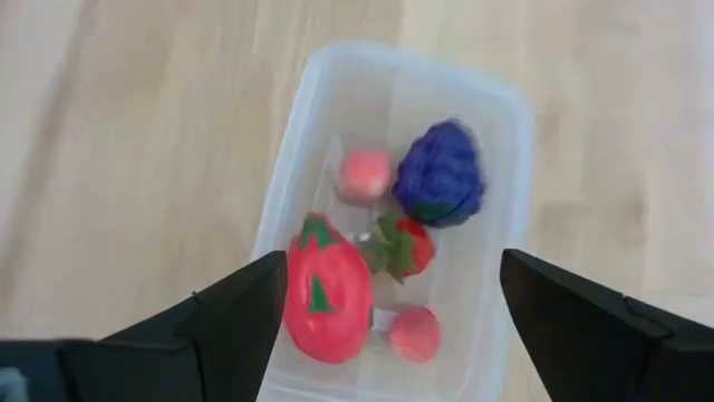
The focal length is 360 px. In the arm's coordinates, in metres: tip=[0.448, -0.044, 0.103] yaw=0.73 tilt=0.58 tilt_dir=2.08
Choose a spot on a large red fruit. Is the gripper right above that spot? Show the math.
Large red fruit: pixel (328, 297)
Going straight down, the gripper lands at: (362, 270)
Offset right in the image: about -0.016 m
Offset up in the image: about -0.012 m
Image right, in the arm's axes = (cos(yaw), sin(yaw)) = (cos(0.73), sin(0.73)) = (0.745, 0.667)
Image up, in the arm's axes = (-sin(yaw), cos(yaw)) = (-0.667, 0.745)
Move = offset right * image right + offset up * image up = -0.016 * (0.745, 0.667) + (-0.012) * (-0.667, 0.745) = (-0.004, -0.020) m
Goal = tip + move = (0.448, -0.044) + (-0.004, -0.020) = (0.444, -0.064) m
Length of the move = sqrt((-0.004)^2 + (-0.020)^2) = 0.02040 m
Lined up (within 0.02 m)? 0.02040 >= 0.02, so no
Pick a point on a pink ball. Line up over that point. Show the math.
Pink ball: pixel (365, 171)
Going straight down, the gripper lands at: (362, 270)
Offset right in the image: about 0.003 m
Offset up in the image: about 0.053 m
Image right, in the arm's axes = (cos(yaw), sin(yaw)) = (cos(0.73), sin(0.73)) = (0.745, 0.667)
Image up, in the arm's axes = (-sin(yaw), cos(yaw)) = (-0.667, 0.745)
Move = offset right * image right + offset up * image up = 0.003 * (0.745, 0.667) + 0.053 * (-0.667, 0.745) = (-0.033, 0.041) m
Goal = tip + move = (0.448, -0.044) + (-0.033, 0.041) = (0.415, -0.003) m
Length of the move = sqrt((-0.033)^2 + 0.041^2) = 0.053 m
Already lined up (within 0.02 m)? 0.053 >= 0.02, so no
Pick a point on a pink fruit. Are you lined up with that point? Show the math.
Pink fruit: pixel (415, 328)
Going straight down, the gripper lands at: (362, 270)
Offset right in the image: about 0.032 m
Offset up in the image: about -0.030 m
Image right, in the arm's axes = (cos(yaw), sin(yaw)) = (cos(0.73), sin(0.73)) = (0.745, 0.667)
Image up, in the arm's axes = (-sin(yaw), cos(yaw)) = (-0.667, 0.745)
Move = offset right * image right + offset up * image up = 0.032 * (0.745, 0.667) + (-0.030) * (-0.667, 0.745) = (0.044, -0.001) m
Goal = tip + move = (0.448, -0.044) + (0.044, -0.001) = (0.492, -0.045) m
Length of the move = sqrt(0.044^2 + (-0.001)^2) = 0.044 m
Lined up (within 0.02 m)? 0.044 >= 0.02, so no
